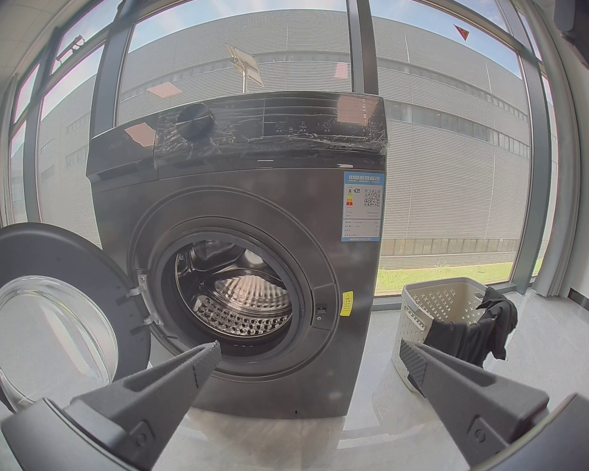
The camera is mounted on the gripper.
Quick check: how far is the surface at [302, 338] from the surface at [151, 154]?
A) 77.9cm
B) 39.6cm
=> B
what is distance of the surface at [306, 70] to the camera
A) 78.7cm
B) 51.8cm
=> A
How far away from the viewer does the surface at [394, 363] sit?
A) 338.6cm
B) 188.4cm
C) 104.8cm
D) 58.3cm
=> D
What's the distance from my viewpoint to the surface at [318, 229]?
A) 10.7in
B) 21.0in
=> A
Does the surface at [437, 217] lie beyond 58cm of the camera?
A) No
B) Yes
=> B
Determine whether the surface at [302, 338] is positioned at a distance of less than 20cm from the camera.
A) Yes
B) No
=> B
